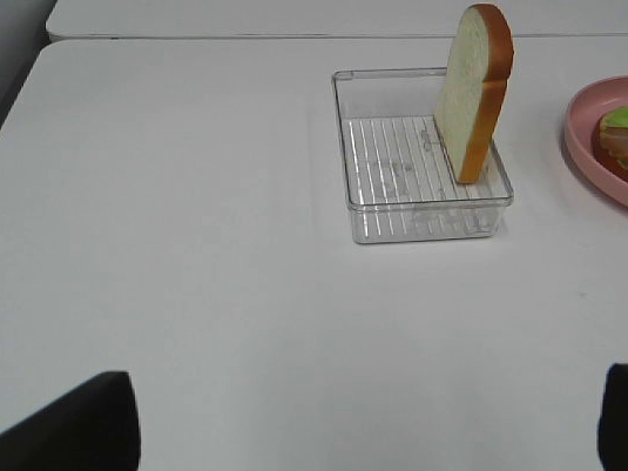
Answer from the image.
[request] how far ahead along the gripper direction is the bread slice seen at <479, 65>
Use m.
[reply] about 0.386 m
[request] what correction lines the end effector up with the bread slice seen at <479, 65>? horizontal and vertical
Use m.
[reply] right by 0.094 m, up by 0.050 m
